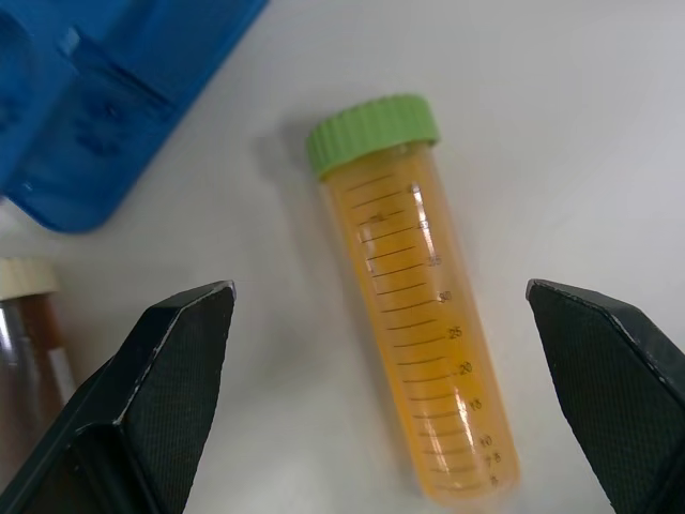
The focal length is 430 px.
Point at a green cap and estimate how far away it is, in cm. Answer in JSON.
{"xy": [381, 123], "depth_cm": 10.8}
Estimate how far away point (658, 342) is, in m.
0.066
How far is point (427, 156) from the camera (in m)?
0.116
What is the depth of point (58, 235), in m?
0.143
